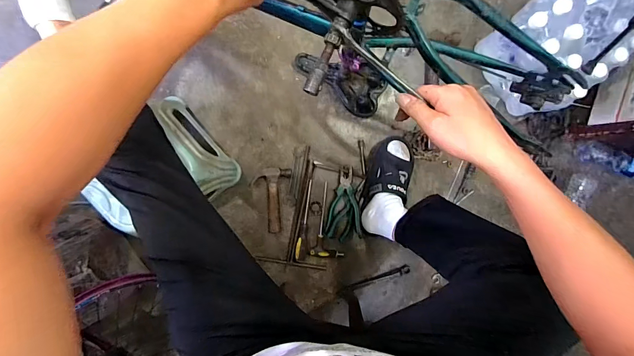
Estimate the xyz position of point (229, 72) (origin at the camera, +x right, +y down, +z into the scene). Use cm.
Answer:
(-23.5, -28.6, 89.3)

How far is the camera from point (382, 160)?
863 millimetres

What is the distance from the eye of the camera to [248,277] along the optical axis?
0.59 metres

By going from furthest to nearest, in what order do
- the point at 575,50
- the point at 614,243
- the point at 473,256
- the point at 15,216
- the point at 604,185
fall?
the point at 604,185, the point at 575,50, the point at 473,256, the point at 614,243, the point at 15,216

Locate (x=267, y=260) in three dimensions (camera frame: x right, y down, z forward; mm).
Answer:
(-138, 230, 918)

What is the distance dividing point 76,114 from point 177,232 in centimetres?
36.6

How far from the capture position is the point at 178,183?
1.972 feet

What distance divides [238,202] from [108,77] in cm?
68.3

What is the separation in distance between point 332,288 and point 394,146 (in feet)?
1.42

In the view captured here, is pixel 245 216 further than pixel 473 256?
Yes

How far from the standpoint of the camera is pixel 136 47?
0.25m

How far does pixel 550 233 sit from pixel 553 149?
0.79 m

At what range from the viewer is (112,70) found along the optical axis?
238 mm

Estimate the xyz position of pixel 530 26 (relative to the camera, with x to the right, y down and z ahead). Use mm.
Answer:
(476, -339, 739)

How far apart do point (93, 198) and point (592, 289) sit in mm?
789

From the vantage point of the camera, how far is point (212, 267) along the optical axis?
0.57m

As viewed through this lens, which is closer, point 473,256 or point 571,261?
point 571,261

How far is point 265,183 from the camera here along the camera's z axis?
90.7 cm

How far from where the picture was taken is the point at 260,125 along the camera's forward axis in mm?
901

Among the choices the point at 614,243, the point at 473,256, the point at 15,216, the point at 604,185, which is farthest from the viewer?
the point at 604,185

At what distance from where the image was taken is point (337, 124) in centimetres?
91.3

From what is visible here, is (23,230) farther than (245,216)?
No

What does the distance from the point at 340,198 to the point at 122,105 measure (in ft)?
2.31
